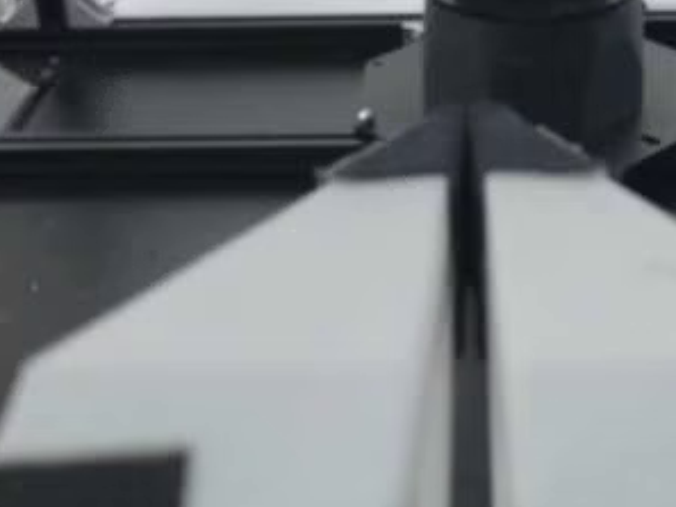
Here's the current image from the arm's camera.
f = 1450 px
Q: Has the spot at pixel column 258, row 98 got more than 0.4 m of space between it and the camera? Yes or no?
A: Yes
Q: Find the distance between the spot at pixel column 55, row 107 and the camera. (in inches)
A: 35.6 in, roughly.
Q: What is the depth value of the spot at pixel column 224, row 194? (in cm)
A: It's roughly 79.5 cm from the lens.
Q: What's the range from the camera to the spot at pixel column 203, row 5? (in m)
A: Roughly 1.058 m.
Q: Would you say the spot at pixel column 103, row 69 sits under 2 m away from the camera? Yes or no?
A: Yes
